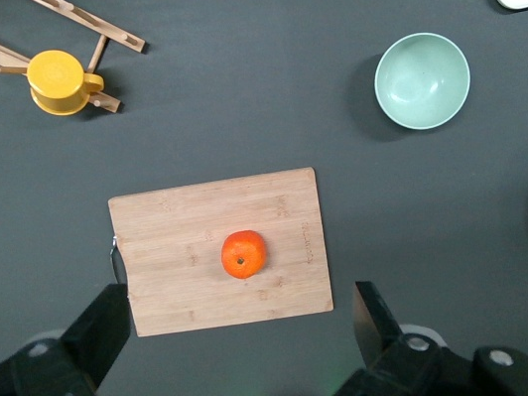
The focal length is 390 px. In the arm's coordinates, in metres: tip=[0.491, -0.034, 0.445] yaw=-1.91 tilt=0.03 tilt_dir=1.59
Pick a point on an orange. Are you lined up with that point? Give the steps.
Orange: at (242, 254)
Where the gripper would land: (268, 174)
Gap right in the picture ≈ -0.037 m
Gap up in the picture ≈ -0.111 m
Picture right, in the arm's axes = (cos(yaw), sin(yaw)) = (cos(-1.91), sin(-1.91)) = (-0.333, -0.943)
Picture up, in the arm's axes = (-sin(yaw), cos(yaw)) = (0.943, -0.333)
Move = gap right * picture right + gap up * picture up = -0.037 * (-0.333, -0.943) + (-0.111) * (0.943, -0.333) = (-0.092, 0.072) m
Goal = tip + move = (0.491, -0.034) + (-0.092, 0.072) = (0.399, 0.038) m
Length of the move = sqrt((-0.092)^2 + 0.072^2) = 0.117 m
Lined up (within 0.02 m)? 0.117 >= 0.02, so no
